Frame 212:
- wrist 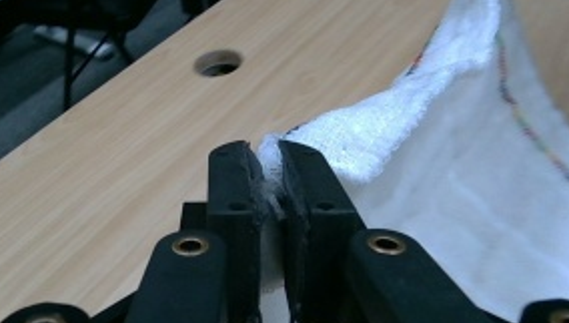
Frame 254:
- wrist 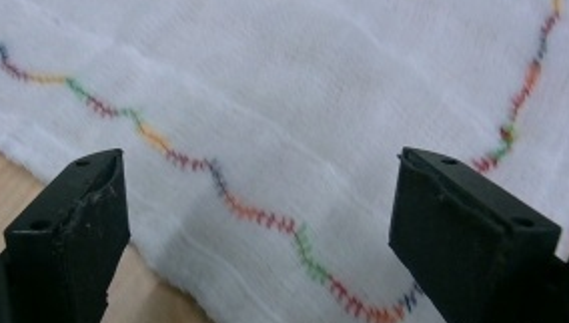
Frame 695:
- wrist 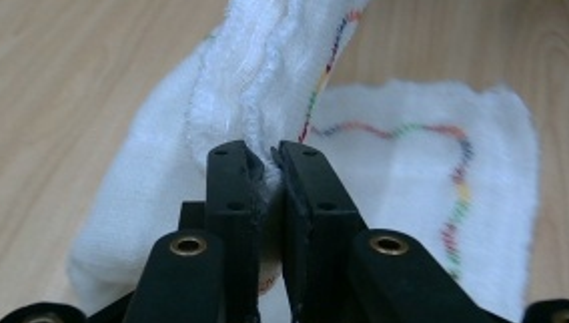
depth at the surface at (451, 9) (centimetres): 27.0
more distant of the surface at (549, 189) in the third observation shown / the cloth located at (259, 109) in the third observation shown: surface at (549, 189) in the third observation shown
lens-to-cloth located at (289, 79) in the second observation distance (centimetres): 14.9
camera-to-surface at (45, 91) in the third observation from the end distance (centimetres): 164.6
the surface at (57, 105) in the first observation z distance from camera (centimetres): 157.5
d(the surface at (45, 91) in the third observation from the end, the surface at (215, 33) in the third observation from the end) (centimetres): 146.2
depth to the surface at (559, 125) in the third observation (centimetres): 21.8
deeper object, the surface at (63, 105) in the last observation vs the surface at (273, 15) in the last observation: surface at (63, 105) in the last observation
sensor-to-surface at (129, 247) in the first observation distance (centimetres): 28.2
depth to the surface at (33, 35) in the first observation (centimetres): 199.3
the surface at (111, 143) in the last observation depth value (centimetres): 20.7
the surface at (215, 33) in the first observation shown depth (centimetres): 48.3
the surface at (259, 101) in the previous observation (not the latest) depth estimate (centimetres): 14.4
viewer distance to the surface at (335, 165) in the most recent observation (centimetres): 20.0
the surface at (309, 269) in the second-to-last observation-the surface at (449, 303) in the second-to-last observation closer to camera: surface at (449, 303) in the second-to-last observation
